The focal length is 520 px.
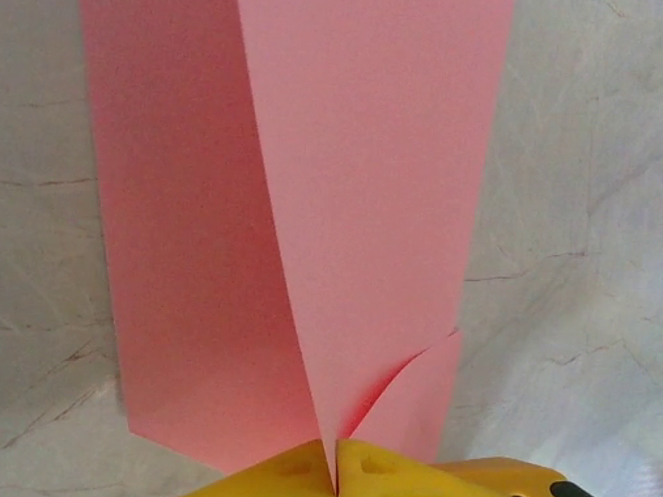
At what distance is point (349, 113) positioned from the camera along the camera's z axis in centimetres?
10.6

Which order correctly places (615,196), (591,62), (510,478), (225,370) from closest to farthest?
1. (225,370)
2. (510,478)
3. (591,62)
4. (615,196)

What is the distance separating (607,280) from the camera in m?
0.21

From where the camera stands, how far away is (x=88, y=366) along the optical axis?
93mm

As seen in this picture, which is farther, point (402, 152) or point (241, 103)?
point (402, 152)

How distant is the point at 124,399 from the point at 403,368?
0.247ft

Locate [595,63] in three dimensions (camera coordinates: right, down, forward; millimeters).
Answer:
(79, -55, 155)

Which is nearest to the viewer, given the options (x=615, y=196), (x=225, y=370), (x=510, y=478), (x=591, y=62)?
(x=225, y=370)

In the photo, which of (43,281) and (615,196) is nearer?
(43,281)

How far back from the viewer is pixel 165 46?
8.1cm

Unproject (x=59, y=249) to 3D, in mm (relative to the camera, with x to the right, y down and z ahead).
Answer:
(-45, 0, 84)

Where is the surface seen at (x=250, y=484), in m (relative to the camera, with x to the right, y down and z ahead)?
(-0.012, 0.034, 0.071)

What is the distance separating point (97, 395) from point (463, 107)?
103 millimetres

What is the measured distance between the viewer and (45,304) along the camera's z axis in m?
0.09

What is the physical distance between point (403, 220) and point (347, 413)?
2.08 inches

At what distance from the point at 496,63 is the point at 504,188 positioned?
3.6cm

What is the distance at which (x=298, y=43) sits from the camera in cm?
9.4

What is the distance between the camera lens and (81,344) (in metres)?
0.09

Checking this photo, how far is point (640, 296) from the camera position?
0.24m

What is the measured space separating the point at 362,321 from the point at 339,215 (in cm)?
3.0

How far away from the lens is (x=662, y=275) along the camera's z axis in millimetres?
247

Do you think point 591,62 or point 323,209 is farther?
point 591,62
